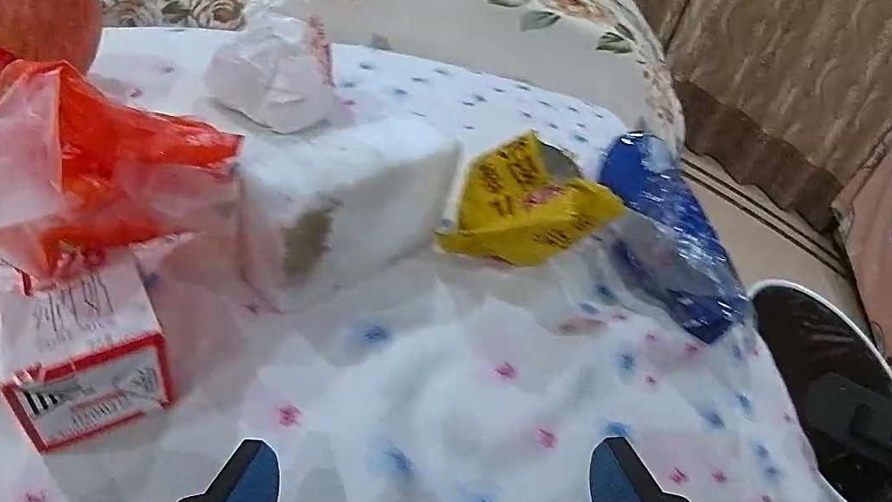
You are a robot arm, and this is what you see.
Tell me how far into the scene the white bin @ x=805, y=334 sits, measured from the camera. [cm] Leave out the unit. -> 34.3
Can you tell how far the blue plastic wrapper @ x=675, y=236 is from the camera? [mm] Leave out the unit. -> 201
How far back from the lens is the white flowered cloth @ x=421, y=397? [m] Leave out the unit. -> 0.160
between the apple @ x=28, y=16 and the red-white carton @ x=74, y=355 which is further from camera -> apple
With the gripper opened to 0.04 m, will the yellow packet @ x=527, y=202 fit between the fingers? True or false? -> false
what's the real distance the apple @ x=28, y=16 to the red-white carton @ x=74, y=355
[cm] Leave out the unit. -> 20.5
